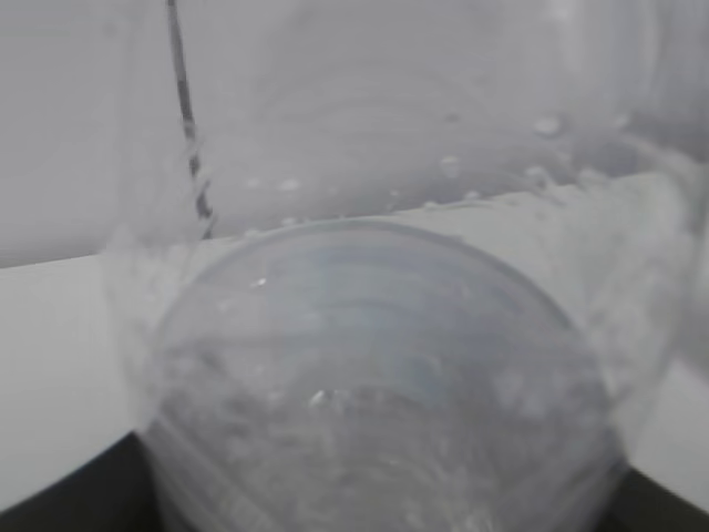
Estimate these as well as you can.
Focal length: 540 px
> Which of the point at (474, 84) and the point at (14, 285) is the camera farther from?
point at (474, 84)
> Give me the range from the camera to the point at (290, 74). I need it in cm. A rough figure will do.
33
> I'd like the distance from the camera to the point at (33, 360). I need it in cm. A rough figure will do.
25
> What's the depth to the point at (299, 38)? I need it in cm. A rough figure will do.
32
